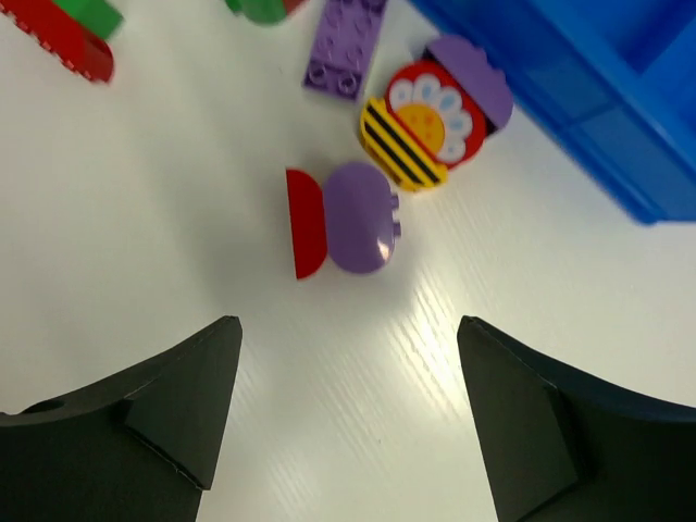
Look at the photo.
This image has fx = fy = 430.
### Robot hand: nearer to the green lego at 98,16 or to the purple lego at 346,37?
purple lego

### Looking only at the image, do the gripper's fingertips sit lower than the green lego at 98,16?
yes

